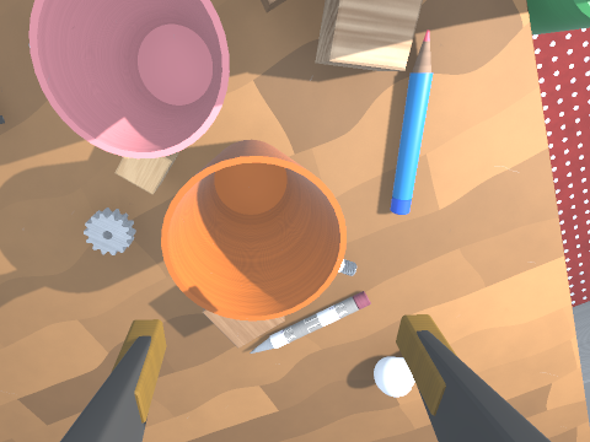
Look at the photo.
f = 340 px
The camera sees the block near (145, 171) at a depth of 21.7 cm.
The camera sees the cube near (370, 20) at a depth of 18.8 cm.
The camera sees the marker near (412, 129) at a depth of 24.9 cm.
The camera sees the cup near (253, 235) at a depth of 24.2 cm.
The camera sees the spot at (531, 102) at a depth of 26.8 cm.
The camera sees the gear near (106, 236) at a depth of 25.1 cm.
